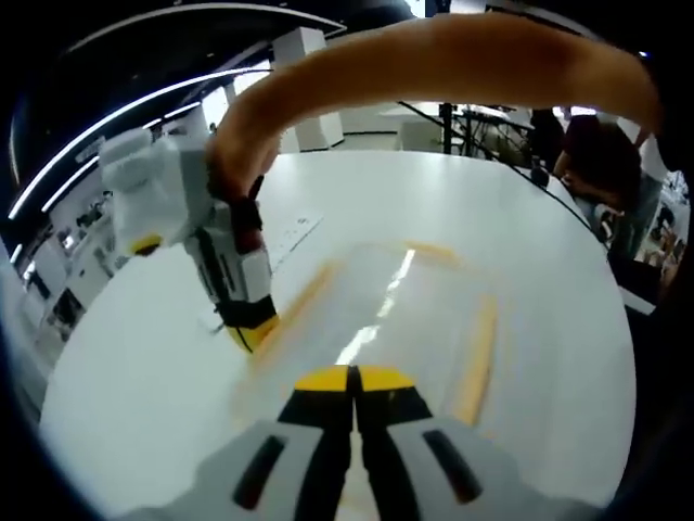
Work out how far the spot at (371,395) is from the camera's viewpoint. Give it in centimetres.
7.9

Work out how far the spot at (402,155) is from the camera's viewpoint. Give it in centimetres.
66.3

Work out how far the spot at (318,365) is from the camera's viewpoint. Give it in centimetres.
21.0

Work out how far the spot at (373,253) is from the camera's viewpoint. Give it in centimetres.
32.6

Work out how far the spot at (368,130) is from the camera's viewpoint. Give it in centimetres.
430.7

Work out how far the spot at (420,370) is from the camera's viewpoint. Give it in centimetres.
18.9

